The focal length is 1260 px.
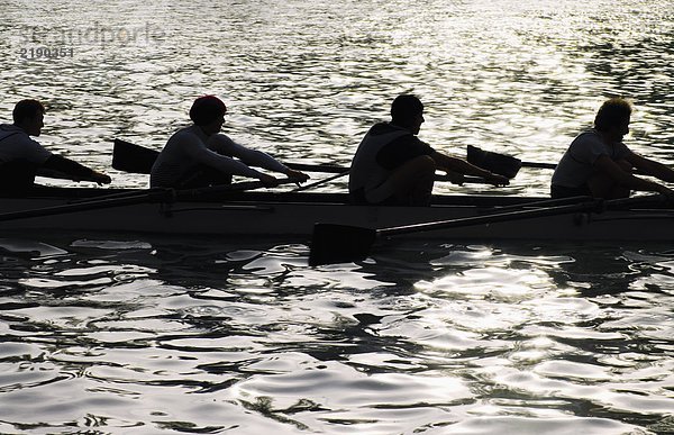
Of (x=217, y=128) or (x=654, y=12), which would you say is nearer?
(x=217, y=128)

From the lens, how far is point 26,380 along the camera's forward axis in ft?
33.4

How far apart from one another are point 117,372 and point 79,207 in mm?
4476

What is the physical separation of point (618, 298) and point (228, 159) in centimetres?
476

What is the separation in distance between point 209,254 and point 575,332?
4.77 metres

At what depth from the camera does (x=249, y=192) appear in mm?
15625

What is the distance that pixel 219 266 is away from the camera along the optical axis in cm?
1409

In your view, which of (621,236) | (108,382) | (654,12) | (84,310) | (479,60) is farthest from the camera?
(654,12)

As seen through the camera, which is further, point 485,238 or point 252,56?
point 252,56

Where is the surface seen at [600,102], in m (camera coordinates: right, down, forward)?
(6.23, -2.71, 29.88)

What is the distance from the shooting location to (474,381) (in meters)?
10.3

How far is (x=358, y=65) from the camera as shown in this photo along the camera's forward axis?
37.9 m

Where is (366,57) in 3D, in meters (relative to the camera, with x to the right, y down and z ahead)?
(0.95, -5.10, 40.34)

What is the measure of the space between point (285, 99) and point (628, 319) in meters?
18.9

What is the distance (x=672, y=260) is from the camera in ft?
46.9

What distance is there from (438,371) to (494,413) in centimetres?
103

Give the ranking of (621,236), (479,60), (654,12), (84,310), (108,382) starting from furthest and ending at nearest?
1. (654,12)
2. (479,60)
3. (621,236)
4. (84,310)
5. (108,382)

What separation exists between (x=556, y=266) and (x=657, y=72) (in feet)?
74.4

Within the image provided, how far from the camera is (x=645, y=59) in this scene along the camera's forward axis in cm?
3903

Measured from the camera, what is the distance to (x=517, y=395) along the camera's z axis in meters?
9.94

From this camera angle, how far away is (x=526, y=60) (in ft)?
131

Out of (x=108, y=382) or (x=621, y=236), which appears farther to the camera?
(x=621, y=236)

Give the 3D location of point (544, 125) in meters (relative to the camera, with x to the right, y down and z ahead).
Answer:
(4.35, -1.93, 26.52)
